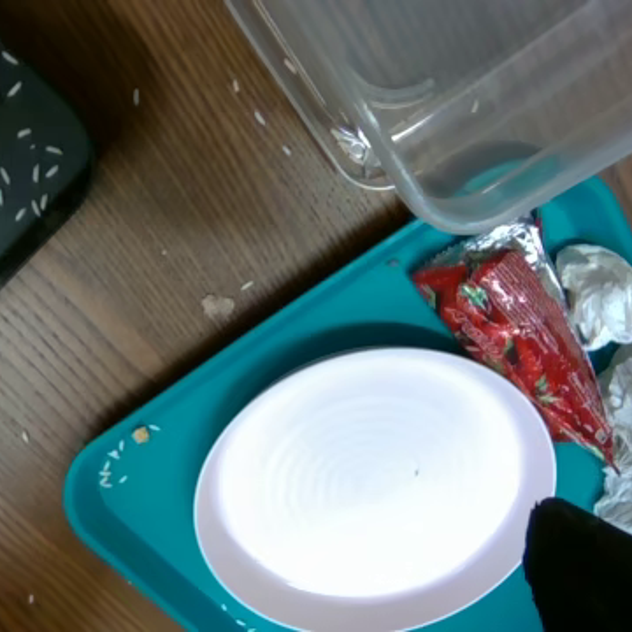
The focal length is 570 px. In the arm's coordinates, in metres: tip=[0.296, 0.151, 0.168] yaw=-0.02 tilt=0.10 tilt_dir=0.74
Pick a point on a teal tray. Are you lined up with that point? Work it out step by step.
Teal tray: pixel (362, 309)
Where the gripper would land: (226, 245)
Error right in the image: about 0.064 m
Error up in the image: about -0.031 m
Image right, in the arm's axes = (cos(yaw), sin(yaw)) = (cos(-0.02), sin(-0.02)) = (1.000, -0.020)
Image up, in the arm's axes = (-sin(yaw), cos(yaw)) = (0.020, 1.000)
Move = error right * image right + error up * image up = 0.064 * (1.000, -0.020) + (-0.031) * (0.020, 1.000) = (0.063, -0.032) m
Target = tip + move = (0.296, 0.151) + (0.063, -0.032) = (0.359, 0.119) m
Distance to move = sqrt(0.063^2 + (-0.032)^2) = 0.071 m
Lined up (within 0.02 m)? 0.071 >= 0.02, so no
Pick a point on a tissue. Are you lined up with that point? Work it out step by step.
Tissue: pixel (603, 283)
Where the gripper would land: (226, 245)
Error right in the image: about 0.162 m
Error up in the image: about -0.010 m
Image right, in the arm's axes = (cos(yaw), sin(yaw)) = (cos(-0.02), sin(-0.02)) = (1.000, -0.020)
Image up, in the arm's axes = (-sin(yaw), cos(yaw)) = (0.020, 1.000)
Move = error right * image right + error up * image up = 0.162 * (1.000, -0.020) + (-0.010) * (0.020, 1.000) = (0.162, -0.013) m
Target = tip + move = (0.296, 0.151) + (0.162, -0.013) = (0.458, 0.138) m
Distance to move = sqrt(0.162^2 + (-0.013)^2) = 0.163 m
Lined up (within 0.02 m)? 0.163 >= 0.02, so no
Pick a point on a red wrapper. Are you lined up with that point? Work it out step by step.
Red wrapper: pixel (483, 287)
Where the gripper would land: (226, 245)
Error right in the image: about 0.108 m
Error up in the image: about -0.011 m
Image right, in the arm's axes = (cos(yaw), sin(yaw)) = (cos(-0.02), sin(-0.02)) = (1.000, -0.020)
Image up, in the arm's axes = (-sin(yaw), cos(yaw)) = (0.020, 1.000)
Move = error right * image right + error up * image up = 0.108 * (1.000, -0.020) + (-0.011) * (0.020, 1.000) = (0.108, -0.013) m
Target = tip + move = (0.296, 0.151) + (0.108, -0.013) = (0.404, 0.138) m
Distance to move = sqrt(0.108^2 + (-0.013)^2) = 0.109 m
Lined up (within 0.02 m)? 0.109 >= 0.02, so no
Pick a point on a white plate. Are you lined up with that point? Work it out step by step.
White plate: pixel (378, 474)
Where the gripper would land: (226, 245)
Error right in the image: about 0.078 m
Error up in the image: about -0.123 m
Image right, in the arm's axes = (cos(yaw), sin(yaw)) = (cos(-0.02), sin(-0.02)) = (1.000, -0.020)
Image up, in the arm's axes = (-sin(yaw), cos(yaw)) = (0.020, 1.000)
Move = error right * image right + error up * image up = 0.078 * (1.000, -0.020) + (-0.123) * (0.020, 1.000) = (0.076, -0.125) m
Target = tip + move = (0.296, 0.151) + (0.076, -0.125) = (0.372, 0.026) m
Distance to move = sqrt(0.076^2 + (-0.125)^2) = 0.146 m
Lined up (within 0.02 m)? 0.146 >= 0.02, so no
